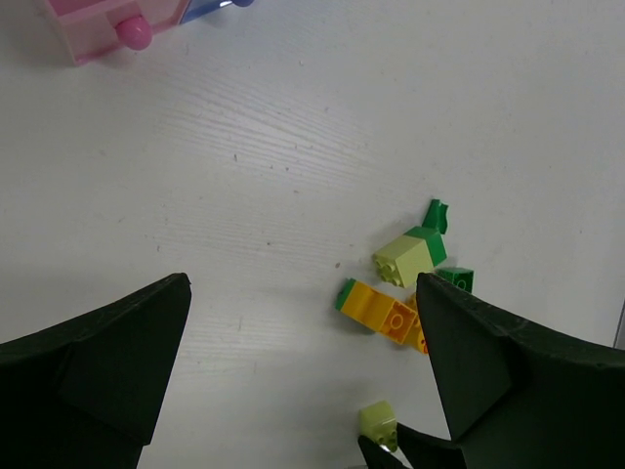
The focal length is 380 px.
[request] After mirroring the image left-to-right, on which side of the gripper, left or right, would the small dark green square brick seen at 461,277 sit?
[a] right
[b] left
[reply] b
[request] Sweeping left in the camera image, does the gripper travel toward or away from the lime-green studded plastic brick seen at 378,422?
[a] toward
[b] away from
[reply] b
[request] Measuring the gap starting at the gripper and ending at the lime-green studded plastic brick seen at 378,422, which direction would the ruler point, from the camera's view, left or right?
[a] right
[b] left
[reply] a
